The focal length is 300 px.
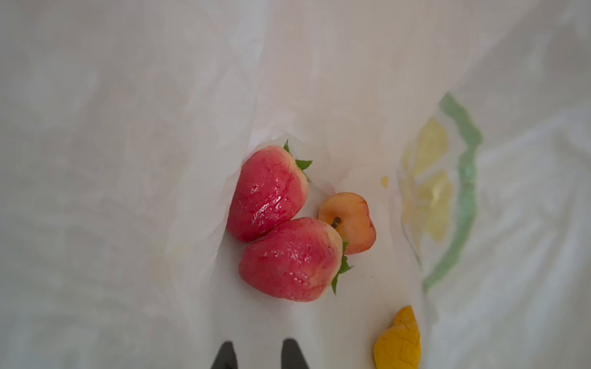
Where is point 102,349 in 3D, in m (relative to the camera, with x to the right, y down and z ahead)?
(-0.098, 0.079, 0.141)

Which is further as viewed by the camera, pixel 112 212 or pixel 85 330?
pixel 112 212

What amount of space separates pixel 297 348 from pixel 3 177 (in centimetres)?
15.9

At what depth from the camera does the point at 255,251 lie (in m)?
0.192

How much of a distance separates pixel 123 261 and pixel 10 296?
5.1 cm

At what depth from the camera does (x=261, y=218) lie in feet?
0.656

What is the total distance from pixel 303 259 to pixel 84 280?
0.405ft

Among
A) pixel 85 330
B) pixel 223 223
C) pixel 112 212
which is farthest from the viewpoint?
pixel 223 223

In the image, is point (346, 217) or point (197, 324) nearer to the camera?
point (197, 324)

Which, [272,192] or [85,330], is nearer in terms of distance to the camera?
[85,330]

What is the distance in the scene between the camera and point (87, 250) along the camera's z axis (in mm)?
150

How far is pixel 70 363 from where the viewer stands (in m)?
0.130

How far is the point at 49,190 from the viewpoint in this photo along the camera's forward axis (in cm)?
14.7

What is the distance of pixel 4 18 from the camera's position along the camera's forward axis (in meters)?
0.158

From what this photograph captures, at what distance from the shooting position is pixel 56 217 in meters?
0.145

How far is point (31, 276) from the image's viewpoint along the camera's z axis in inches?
5.09

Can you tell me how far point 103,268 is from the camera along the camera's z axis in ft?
0.503

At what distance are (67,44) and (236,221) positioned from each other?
15.7 cm

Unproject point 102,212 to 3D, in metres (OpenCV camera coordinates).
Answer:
(-0.112, 0.015, 0.162)

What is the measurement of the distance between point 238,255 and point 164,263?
56 mm

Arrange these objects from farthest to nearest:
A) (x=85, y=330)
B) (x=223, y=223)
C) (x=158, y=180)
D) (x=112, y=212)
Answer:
(x=223, y=223)
(x=158, y=180)
(x=112, y=212)
(x=85, y=330)

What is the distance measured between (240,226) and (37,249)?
0.112 metres

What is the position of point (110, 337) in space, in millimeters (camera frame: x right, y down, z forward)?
(-96, 75, 146)
